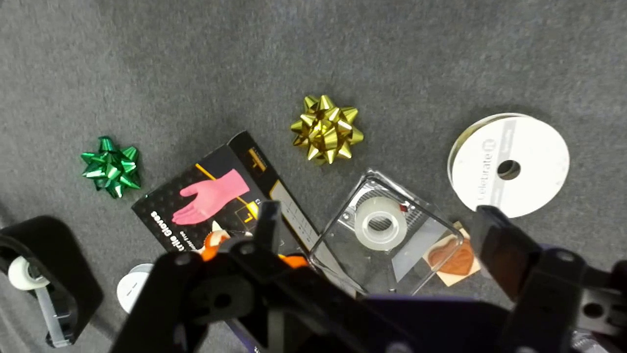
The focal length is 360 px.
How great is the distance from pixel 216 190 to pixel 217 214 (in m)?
0.02

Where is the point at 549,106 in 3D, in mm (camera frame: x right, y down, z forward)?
(214, -65, 327)

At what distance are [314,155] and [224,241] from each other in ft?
0.40

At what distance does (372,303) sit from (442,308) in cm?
1.9

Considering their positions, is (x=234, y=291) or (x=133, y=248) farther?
(x=133, y=248)

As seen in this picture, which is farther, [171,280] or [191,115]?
[191,115]

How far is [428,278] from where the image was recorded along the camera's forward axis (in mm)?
392

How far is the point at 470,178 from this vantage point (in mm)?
342

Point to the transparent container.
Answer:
(342, 240)

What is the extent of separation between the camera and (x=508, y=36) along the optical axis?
12.28 inches

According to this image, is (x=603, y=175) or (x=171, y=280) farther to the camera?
(x=603, y=175)

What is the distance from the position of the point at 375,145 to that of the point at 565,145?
6.55 inches

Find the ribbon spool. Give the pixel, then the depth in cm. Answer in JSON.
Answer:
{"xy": [536, 169], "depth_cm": 33.0}

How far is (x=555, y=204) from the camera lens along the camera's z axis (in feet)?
1.18

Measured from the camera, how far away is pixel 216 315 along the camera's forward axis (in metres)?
0.11

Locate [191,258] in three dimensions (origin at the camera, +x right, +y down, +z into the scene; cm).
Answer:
(-3.7, 2.4, 10.7)

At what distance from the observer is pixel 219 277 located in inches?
4.32

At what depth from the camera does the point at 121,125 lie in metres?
0.40

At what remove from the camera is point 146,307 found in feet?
0.28
